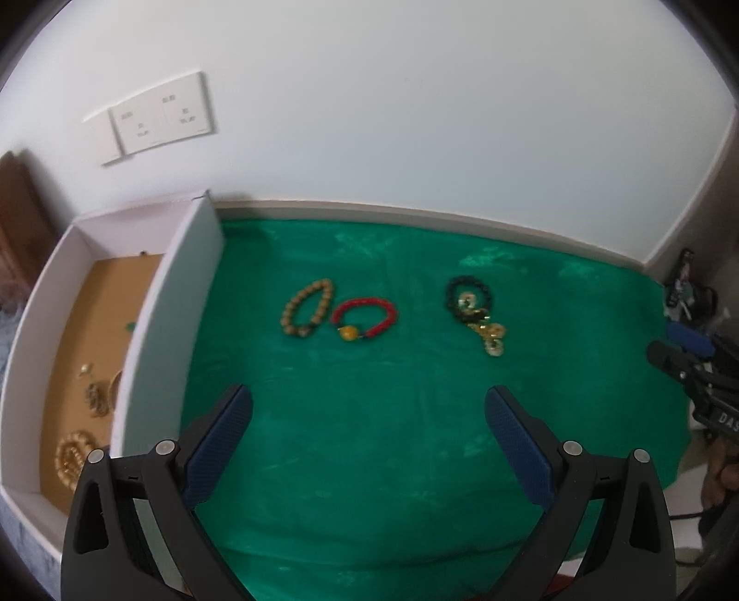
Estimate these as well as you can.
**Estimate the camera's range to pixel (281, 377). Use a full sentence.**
The photo places pixel (281, 377) at a depth of 0.287 metres.

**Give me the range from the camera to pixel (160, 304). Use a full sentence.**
The distance between the lens and pixel (160, 304) is 0.226 metres.

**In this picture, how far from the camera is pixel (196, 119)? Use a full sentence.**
Measured from the camera, pixel (196, 119) is 0.253 metres away.

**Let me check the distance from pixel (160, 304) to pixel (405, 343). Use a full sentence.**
Going straight from pixel (160, 304) to pixel (405, 343) covers 0.266 metres.

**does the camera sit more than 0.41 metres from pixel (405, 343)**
no

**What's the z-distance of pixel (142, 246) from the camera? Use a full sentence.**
Seen from the camera, pixel (142, 246) lies at a depth of 0.347 metres.

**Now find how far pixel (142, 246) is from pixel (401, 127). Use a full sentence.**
Pixel (401, 127) and pixel (142, 246) are 0.419 metres apart.

